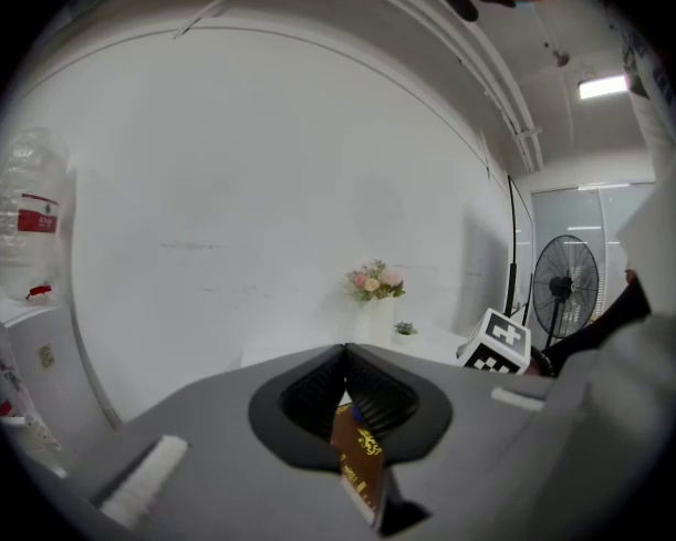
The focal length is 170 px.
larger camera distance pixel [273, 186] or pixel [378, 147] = Pixel [378, 147].
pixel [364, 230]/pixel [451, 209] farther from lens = Pixel [451, 209].
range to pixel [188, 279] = 371 mm.
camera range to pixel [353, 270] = 589 mm.
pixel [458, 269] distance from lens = 921 mm.
